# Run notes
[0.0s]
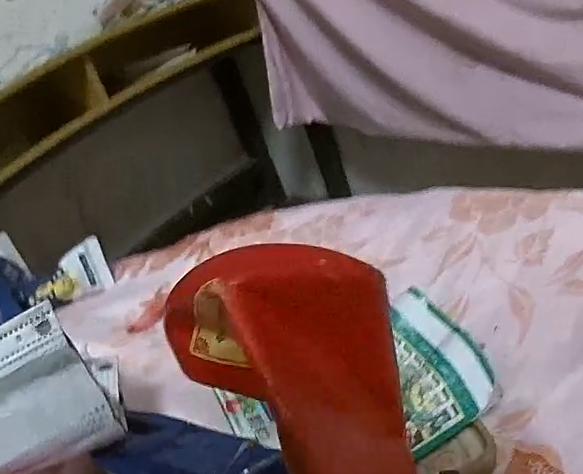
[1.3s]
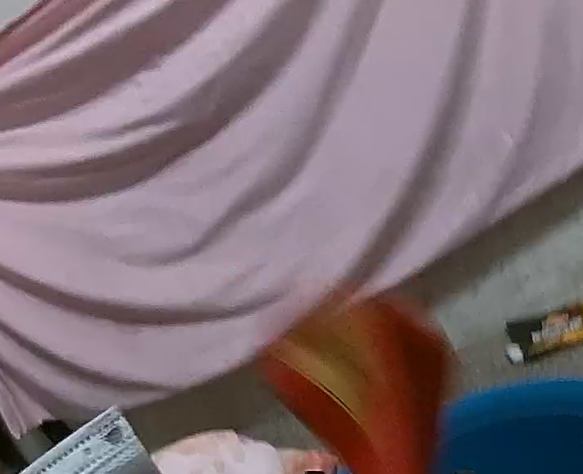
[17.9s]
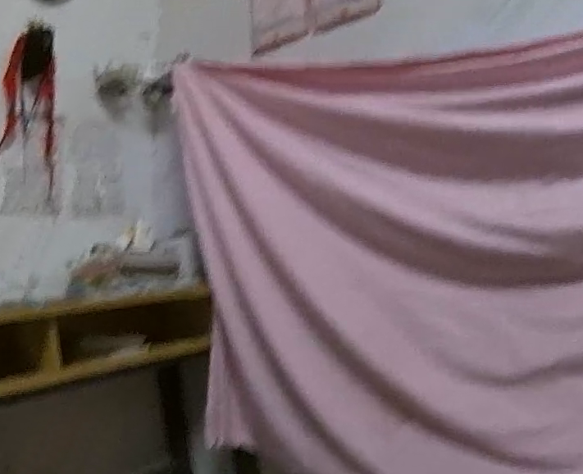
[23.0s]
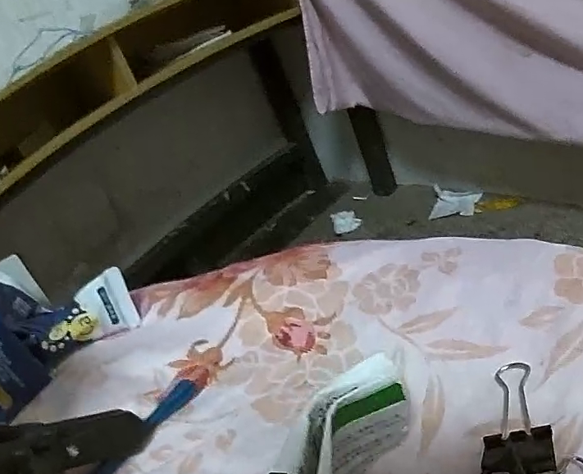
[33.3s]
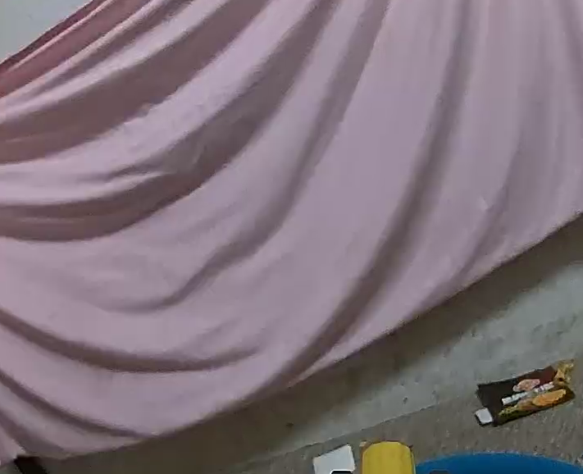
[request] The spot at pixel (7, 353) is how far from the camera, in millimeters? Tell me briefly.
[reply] The spot at pixel (7, 353) sits about 1067mm away.
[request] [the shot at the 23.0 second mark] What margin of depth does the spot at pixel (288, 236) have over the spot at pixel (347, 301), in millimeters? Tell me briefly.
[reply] My estimate is 1159mm.
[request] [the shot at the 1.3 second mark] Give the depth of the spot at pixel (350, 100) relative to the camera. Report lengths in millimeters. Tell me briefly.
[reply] The depth is 939mm.
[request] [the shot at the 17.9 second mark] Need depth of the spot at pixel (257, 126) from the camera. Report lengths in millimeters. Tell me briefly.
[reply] Maybe 1251mm.
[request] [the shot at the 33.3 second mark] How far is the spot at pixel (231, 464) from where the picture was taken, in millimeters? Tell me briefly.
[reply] Estimated at 1201mm.
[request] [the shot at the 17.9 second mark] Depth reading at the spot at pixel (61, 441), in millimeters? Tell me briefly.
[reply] I'd estimate 1192mm.
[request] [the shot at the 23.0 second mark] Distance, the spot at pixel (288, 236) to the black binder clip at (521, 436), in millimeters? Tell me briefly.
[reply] approx 1258mm
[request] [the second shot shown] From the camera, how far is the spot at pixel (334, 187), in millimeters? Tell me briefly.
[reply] 972mm, roughly.
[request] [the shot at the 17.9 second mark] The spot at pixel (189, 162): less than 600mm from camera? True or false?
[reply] False.
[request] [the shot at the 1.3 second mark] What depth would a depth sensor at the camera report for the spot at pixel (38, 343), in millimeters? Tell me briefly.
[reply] About 1094mm from the camera.
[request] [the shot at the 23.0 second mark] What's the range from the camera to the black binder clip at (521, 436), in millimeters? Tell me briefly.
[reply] The camera is 146mm from the black binder clip at (521, 436).
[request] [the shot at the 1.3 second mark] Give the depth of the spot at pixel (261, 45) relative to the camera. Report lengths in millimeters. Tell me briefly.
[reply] The depth is 925mm.
